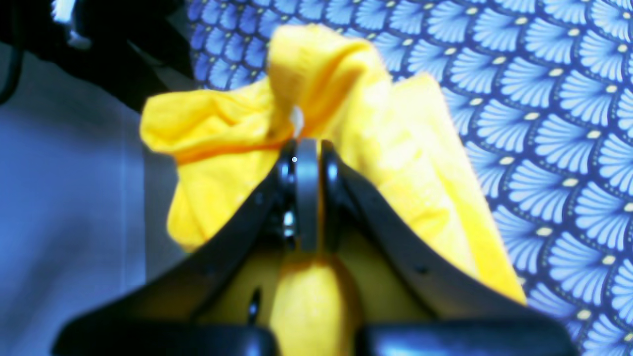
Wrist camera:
**Question:** How far is it from the spot at x=223, y=84 over to the spot at x=571, y=209, in mm?
**Answer:** Approximately 251 mm

**Question:** How much distance separates the camera from the spot at x=223, y=84, in mm?
**Answer:** Approximately 237 mm

**Question:** If I drew a straight line from the spot at x=132, y=248 to the spot at x=434, y=20, how long would it be, in mm?
**Answer:** Approximately 1424 mm

**Question:** Tell me how far into the scene the spot at x=343, y=188 sits, measured from the camera. Measure in mm.
**Answer:** Approximately 90 mm

**Question:** does the spot at x=132, y=248 exceed 2000 mm in distance from the camera
Answer yes or no.
**Answer:** No

**Question:** Which is closer to where the photo was taken from, the spot at x=571, y=209 or the spot at x=434, y=20?
**Answer:** The spot at x=571, y=209

**Question:** Please determine whether the spot at x=548, y=147 is closer to the camera than the spot at x=349, y=211. Answer yes or no.
**Answer:** No

